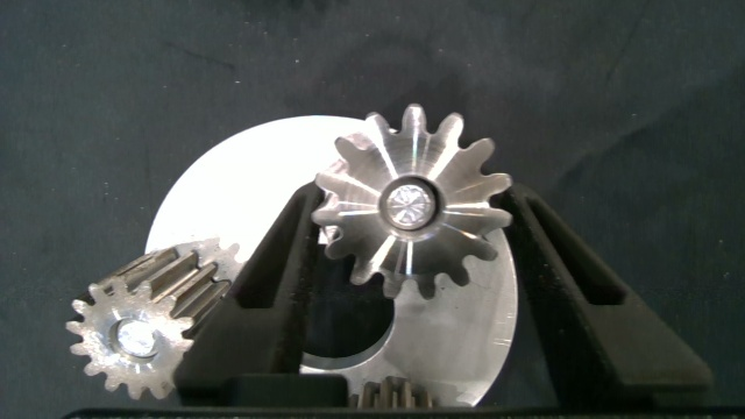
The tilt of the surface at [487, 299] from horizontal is 1°.
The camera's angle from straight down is 13°.
